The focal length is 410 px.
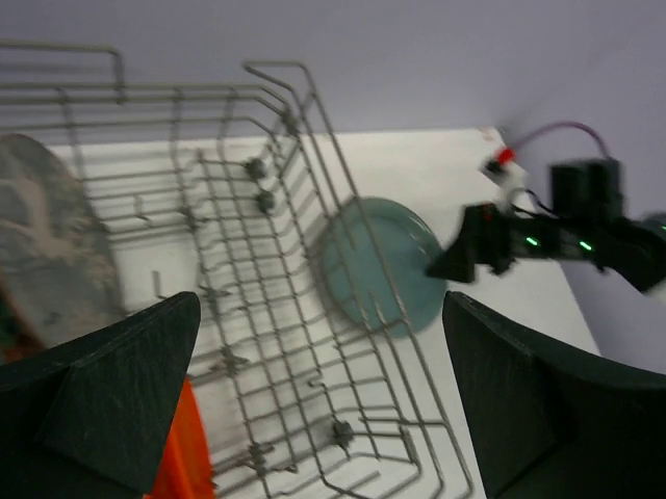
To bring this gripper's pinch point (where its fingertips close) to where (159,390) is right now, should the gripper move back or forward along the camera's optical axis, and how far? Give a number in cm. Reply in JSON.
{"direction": "back", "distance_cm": 3.4}

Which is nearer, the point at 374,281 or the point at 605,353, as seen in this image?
the point at 374,281

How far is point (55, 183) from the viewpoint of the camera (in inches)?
15.33

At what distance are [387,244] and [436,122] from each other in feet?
1.031

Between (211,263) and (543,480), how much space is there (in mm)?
490

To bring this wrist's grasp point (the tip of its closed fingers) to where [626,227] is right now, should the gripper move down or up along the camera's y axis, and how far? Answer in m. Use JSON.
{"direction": "up", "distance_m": 0.045}

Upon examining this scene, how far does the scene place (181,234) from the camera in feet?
1.736

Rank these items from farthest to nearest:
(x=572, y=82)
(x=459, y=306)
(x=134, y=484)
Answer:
(x=572, y=82), (x=459, y=306), (x=134, y=484)

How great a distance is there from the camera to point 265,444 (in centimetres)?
47.0

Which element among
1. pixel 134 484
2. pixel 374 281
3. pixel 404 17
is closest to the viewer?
pixel 134 484

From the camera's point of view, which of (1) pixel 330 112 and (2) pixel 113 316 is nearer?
(2) pixel 113 316

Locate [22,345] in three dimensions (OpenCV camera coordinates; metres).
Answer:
(-0.243, 0.071, 0.311)

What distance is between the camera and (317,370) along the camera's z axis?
0.539 metres

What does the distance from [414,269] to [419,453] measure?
10.42 inches

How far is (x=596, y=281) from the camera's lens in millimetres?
820

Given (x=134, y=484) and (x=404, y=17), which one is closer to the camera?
(x=134, y=484)

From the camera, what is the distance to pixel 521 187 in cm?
52.2

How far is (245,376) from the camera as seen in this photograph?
49.8 centimetres

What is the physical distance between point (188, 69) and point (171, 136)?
12.6 centimetres

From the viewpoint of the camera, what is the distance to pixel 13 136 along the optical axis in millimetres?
342

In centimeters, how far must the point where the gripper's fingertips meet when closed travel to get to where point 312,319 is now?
42.4

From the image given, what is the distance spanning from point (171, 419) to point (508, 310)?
703 millimetres

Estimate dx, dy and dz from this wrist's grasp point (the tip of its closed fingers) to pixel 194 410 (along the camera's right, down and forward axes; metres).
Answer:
(-0.146, 0.150, 0.283)

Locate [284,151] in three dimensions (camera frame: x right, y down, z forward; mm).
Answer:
(-82, -164, 646)

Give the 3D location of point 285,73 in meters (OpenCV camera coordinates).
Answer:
(-0.065, -0.235, 0.524)

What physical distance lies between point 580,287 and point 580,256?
0.465 metres

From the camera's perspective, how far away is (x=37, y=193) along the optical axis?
0.359 metres
